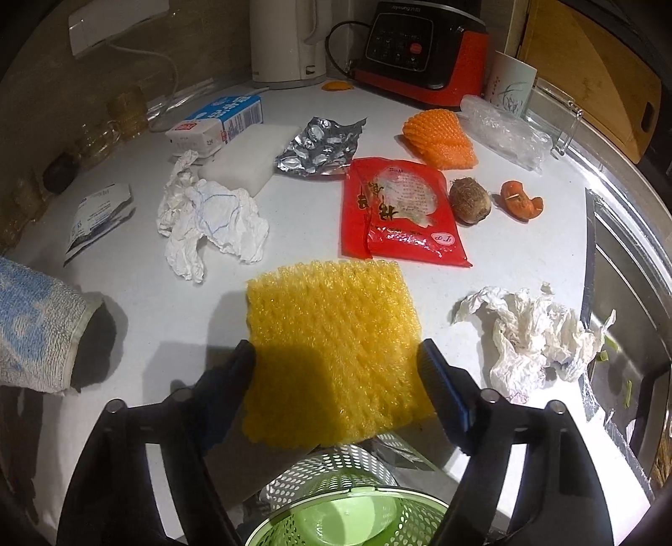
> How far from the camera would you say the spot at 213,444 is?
It's about 63 mm away.
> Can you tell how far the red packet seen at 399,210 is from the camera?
It's about 179 mm away.
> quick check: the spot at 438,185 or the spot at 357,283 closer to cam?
the spot at 357,283
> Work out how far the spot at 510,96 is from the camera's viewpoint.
It's about 287 mm away.
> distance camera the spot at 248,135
That's 221 mm.
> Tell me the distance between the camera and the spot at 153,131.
Around 304 mm.
